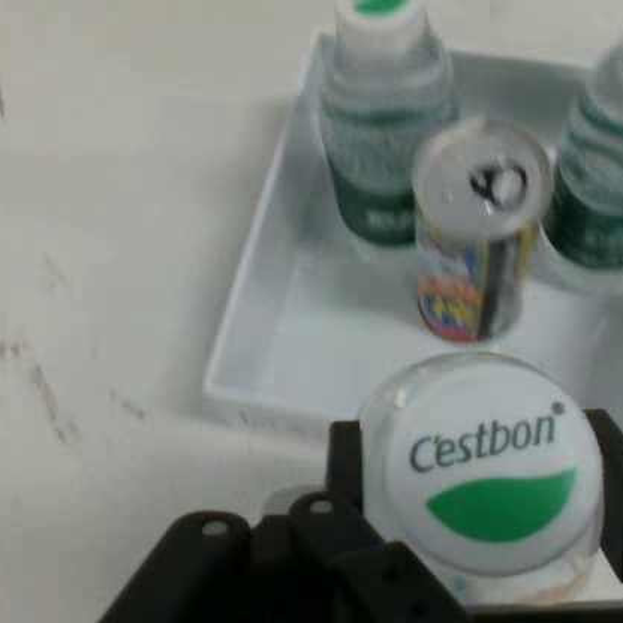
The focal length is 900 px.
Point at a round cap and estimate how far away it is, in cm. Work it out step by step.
Location: (370, 26)
Endpoints: (337, 27), (426, 27)
Size in pixels = 426 − 337 = 89 px
True size ≈ 3.0 cm
Distance from the camera = focal length × true size ÷ size in pixels = 900 × 3.0 ÷ 89 = 30.3 cm
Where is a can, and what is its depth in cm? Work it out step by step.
Location: (482, 171)
Endpoints: (417, 229), (538, 229)
Size in pixels = 538 − 417 = 121 px
True size ≈ 4.6 cm
Distance from the camera = focal length × true size ÷ size in pixels = 900 × 4.6 ÷ 121 = 34.2 cm
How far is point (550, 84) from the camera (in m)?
0.406
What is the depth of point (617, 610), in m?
0.120
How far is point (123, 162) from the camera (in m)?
0.518
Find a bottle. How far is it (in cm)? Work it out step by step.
Location: (390, 81)
Endpoints: (321, 122), (447, 122)
Size in pixels = 447 − 321 = 126 px
True size ≈ 5.0 cm
Distance from the camera = focal length × true size ÷ size in pixels = 900 × 5.0 ÷ 126 = 35.7 cm
